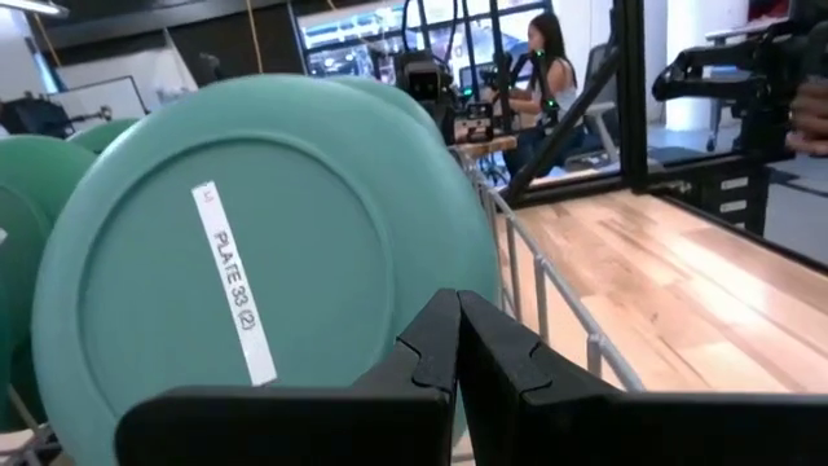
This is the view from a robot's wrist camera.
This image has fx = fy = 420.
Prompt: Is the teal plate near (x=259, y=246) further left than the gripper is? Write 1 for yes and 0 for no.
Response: 1

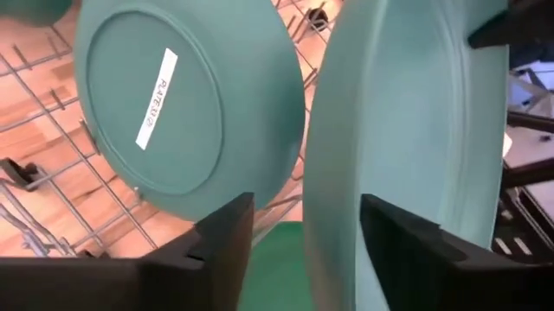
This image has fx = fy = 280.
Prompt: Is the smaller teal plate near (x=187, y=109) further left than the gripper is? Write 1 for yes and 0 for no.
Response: 1

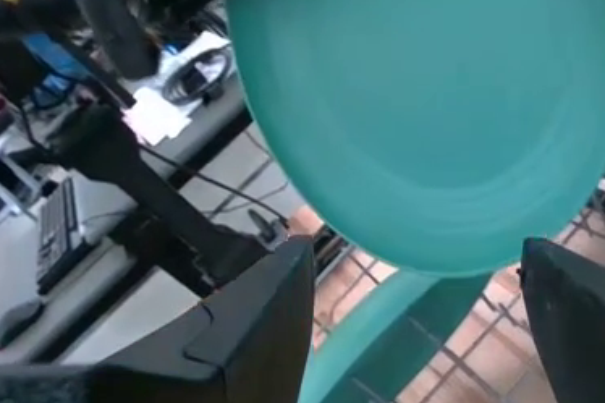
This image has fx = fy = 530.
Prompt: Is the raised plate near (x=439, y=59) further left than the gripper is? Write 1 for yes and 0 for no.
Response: 0

